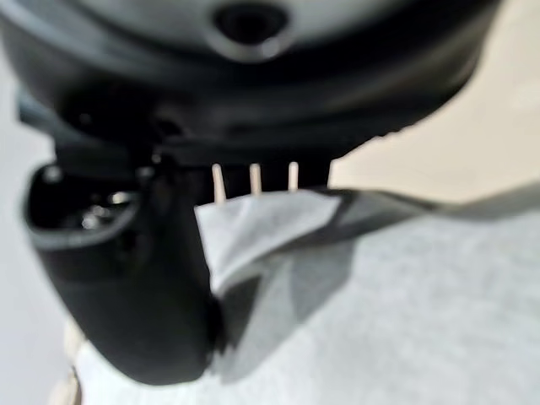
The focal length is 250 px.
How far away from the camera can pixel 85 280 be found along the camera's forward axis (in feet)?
0.215

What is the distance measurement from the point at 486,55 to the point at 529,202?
1.071 feet

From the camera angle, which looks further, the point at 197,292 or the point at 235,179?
the point at 235,179

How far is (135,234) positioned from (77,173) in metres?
0.022

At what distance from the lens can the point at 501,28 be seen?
279mm

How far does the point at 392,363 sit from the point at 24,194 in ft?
0.348

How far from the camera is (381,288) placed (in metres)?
0.080

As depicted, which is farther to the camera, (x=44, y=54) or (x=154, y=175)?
(x=154, y=175)

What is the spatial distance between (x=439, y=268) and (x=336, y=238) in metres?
0.032

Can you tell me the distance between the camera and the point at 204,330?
0.319ft

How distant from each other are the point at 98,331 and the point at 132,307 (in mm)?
16

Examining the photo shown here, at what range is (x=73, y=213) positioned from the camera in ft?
0.225

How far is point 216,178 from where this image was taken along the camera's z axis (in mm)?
130

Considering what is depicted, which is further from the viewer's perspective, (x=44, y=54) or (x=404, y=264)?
(x=404, y=264)

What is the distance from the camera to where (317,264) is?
90 millimetres

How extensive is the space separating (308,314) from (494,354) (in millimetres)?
47

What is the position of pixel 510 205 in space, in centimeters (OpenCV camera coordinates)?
(7.5, -0.2, 7.9)

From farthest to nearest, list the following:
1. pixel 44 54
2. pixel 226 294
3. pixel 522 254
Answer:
pixel 226 294
pixel 522 254
pixel 44 54

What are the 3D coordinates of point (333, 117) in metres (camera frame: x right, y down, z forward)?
(0.016, -0.023, 0.062)

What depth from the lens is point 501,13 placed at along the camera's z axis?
0.281 metres

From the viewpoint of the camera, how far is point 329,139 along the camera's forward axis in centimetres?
7.2

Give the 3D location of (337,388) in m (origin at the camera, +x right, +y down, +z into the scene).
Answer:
(0.019, 0.049, 0.071)

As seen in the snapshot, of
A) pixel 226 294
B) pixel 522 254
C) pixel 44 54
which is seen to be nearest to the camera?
pixel 44 54
